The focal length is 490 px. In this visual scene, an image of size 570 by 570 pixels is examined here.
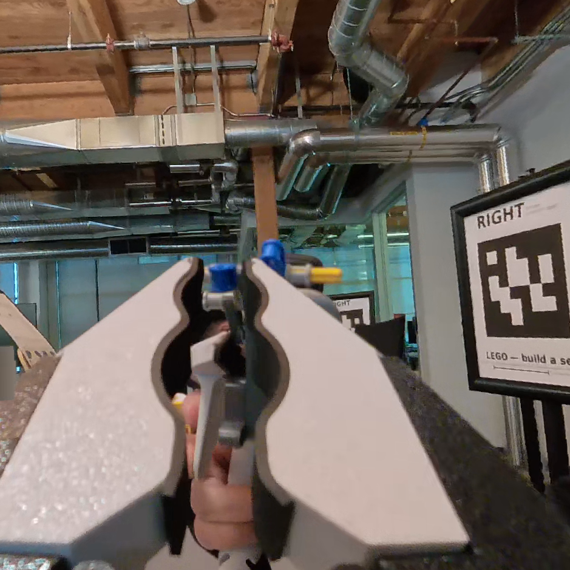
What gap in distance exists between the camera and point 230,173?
176.80 inches

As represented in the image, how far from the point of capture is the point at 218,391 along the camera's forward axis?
189 millimetres

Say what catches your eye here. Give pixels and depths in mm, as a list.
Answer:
- grey lego assembly (235, 402): 175 mm
- framed sign (534, 282): 733 mm

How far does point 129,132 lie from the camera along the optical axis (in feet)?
12.26

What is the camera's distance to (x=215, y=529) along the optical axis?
0.753ft

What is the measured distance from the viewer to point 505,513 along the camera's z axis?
0.232 feet

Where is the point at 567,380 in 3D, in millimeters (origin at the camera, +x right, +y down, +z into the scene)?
(361, 129, 690)

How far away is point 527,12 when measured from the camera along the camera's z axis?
3.86m

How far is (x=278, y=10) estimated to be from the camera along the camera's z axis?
3078 millimetres

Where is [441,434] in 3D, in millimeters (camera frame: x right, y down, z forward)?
(25, 25, 83)

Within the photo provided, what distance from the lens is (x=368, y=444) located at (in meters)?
0.08
